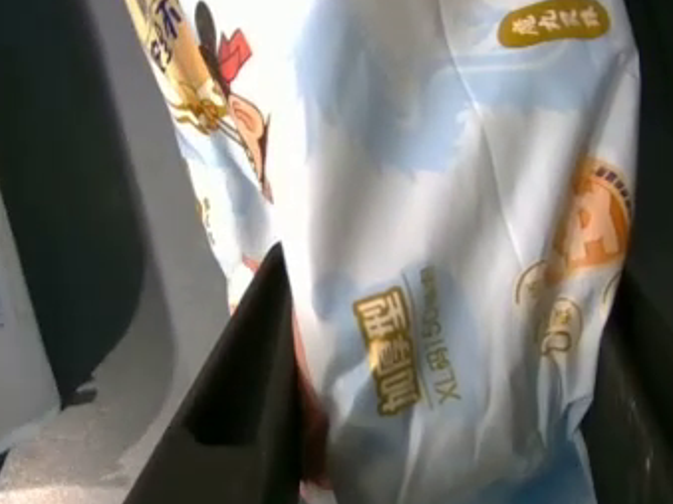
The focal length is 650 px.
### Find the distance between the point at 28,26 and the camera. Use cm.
19.1 centimeters

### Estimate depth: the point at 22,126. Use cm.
18.9 centimeters

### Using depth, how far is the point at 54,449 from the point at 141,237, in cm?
6.4 centimeters

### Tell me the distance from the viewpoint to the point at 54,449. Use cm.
18.5 centimeters

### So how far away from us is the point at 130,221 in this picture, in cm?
19.1 centimeters

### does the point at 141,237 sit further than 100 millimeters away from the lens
Yep

